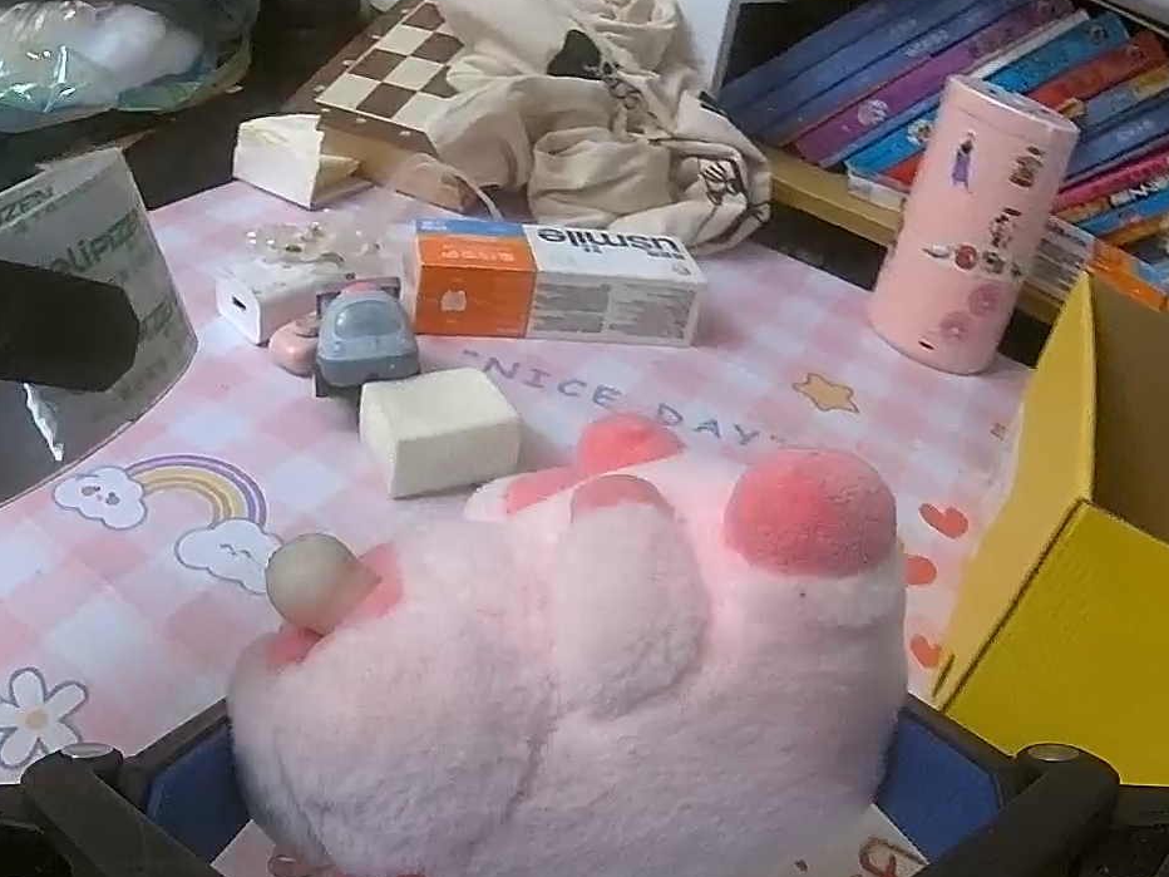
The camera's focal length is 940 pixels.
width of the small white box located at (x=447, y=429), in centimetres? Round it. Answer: 6 centimetres
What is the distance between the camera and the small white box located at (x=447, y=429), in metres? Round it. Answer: 0.35 metres
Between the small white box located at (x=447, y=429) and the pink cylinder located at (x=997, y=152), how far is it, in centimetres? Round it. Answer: 34 centimetres
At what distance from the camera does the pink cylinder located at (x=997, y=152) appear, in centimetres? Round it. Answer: 45 centimetres
